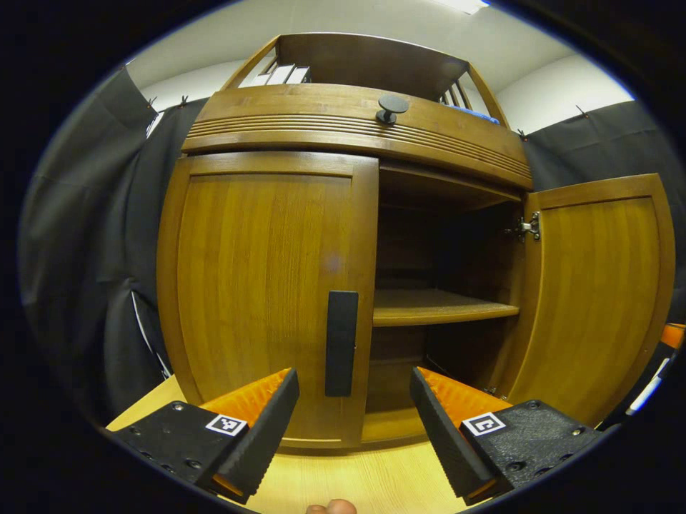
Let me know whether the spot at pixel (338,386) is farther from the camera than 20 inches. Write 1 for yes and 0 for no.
0
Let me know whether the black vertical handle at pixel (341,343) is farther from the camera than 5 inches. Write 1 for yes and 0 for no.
1
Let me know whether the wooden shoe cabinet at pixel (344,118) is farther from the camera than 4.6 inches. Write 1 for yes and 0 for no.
1
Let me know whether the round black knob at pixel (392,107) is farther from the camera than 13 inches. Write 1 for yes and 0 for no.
0
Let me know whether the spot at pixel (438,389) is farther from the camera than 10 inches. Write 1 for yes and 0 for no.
0
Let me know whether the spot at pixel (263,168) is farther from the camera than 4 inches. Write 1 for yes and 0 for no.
1
